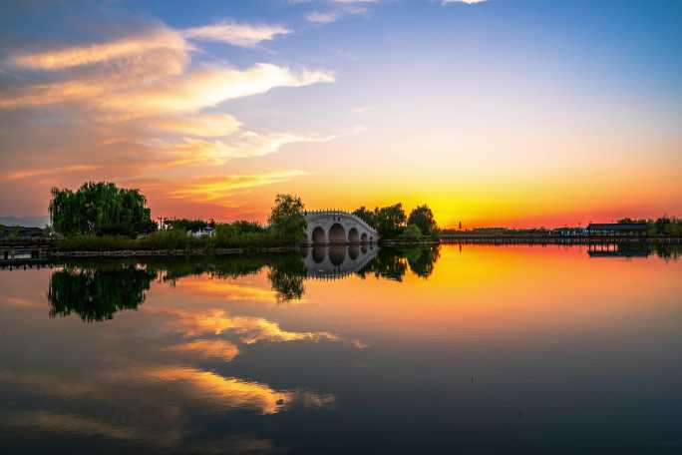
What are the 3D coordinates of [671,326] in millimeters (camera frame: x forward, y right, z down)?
(14234, 9520, 2858)

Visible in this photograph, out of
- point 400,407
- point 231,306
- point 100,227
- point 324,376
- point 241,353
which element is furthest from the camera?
point 100,227

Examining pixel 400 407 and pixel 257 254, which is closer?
pixel 400 407

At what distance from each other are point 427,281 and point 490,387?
1719cm

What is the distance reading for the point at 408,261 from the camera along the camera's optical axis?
1706 inches

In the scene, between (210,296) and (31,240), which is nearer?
(210,296)

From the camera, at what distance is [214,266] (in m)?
36.5

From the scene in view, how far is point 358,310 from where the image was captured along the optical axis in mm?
17219

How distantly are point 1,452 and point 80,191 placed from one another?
52527 mm

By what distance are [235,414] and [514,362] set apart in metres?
5.98

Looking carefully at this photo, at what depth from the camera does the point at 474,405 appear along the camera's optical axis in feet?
26.7

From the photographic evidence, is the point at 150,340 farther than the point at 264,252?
No

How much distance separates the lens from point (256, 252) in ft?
182

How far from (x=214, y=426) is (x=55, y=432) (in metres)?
2.38

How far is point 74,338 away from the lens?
1355cm

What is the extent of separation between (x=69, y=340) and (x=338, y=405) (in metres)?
8.91

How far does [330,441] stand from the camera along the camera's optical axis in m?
6.93

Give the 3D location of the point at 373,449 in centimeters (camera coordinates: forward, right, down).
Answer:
(669, 44, 300)

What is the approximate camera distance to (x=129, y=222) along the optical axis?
5491 cm

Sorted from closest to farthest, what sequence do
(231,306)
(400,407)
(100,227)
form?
(400,407)
(231,306)
(100,227)

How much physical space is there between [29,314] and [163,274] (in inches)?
507

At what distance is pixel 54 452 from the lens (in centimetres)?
677

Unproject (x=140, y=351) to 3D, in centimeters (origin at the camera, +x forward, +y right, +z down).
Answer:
(1201, -488, 302)
